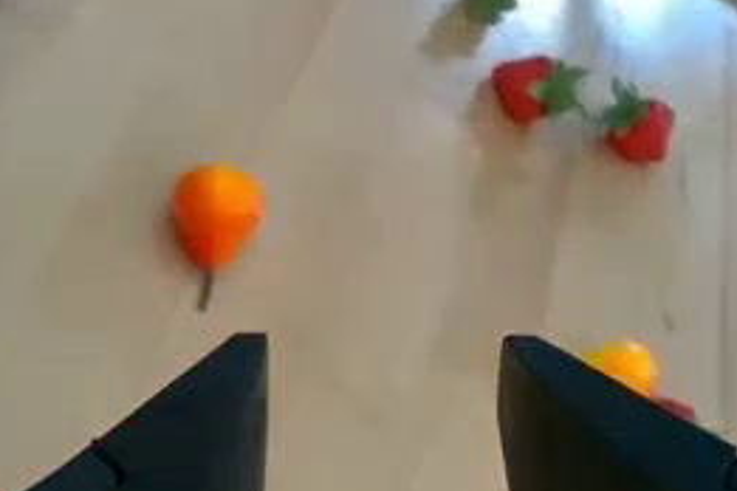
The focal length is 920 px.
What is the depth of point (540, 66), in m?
0.442
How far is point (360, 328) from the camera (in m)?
0.346
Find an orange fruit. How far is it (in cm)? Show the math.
Location: (216, 207)
Edge pixels: (218, 165), (218, 266)
Span in the image = 266 − 165 = 101 px
True span ≈ 3.6 cm
Depth = focal length × true span / span in the image = 920 × 3.6 / 101 = 32.8 cm
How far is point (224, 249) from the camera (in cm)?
32.4
